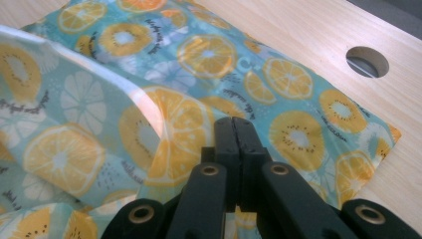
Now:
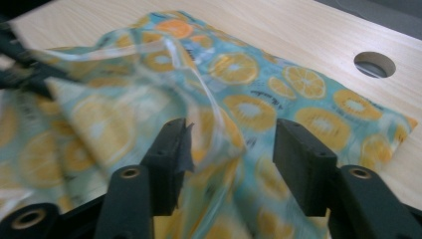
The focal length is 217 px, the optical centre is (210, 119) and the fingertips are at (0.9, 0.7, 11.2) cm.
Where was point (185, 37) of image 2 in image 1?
[155, 10]
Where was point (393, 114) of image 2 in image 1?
[379, 121]
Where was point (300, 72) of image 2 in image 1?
[284, 66]
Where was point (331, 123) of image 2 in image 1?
[311, 134]
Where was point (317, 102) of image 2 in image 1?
[303, 102]
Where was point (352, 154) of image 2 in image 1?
[328, 175]
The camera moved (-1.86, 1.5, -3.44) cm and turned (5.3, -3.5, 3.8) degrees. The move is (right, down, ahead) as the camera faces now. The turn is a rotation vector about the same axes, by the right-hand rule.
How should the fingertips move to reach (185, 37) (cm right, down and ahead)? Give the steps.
In image 1: (155, 10)
Lens distortion: small
Corrected for the turn = (155, 10) rotated by (-5.3, 3.5, -3.8) degrees = (165, 39)
Parallax in x = 165 − 185 = -20 px
Pixels from centre = 165 − 210 = -45 px
Depth = (focal length × move right − pixels from centre × move ahead) / parallax = (217 × (-1.86) − (-45) × (-3.44)) / (-20) = (-403.62 − 154.8) / (-20) = -558.42 / (-20) = 27.9 cm
Right of the camera = (x − centre x) × depth / focal length = (185 − 210) × 27.9 / 217 = -3.2 cm
Down from the camera = (y − centre y) × depth / focal length = (37 − 119) × 27.9 / 217 = -10.5 cm
From the fingertips = (right, down, depth) − fingertips = (-3.2, -10.5, 27.9) − (0.9, 0.7, 11.2) = (-4.1, -11.2, 16.7) cm
Between the fingers? no
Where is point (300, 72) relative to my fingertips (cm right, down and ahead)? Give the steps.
In image 1: (284, 66)
Lens distortion: small
Corrected for the turn = (284, 66) rotated by (-5.3, 3.5, -3.8) degrees = (294, 81)
Parallax in y = 81 − 72 = 9 px, too small to triangulate
Depth by eye ≈ 23.2 cm
Right of the camera = (x − centre x) × depth / focal length = (300 − 210) × 23.2 / 217 = 9.6 cm
Down from the camera = (y − centre y) × depth / focal length = (72 − 119) × 23.2 / 217 = -5.0 cm
From the fingertips = (right, down, depth) − fingertips = (9.6, -5.0, 23.2) − (0.9, 0.7, 11.2) = (8.7, -5.7, 12.0) cm
Between the fingers? no
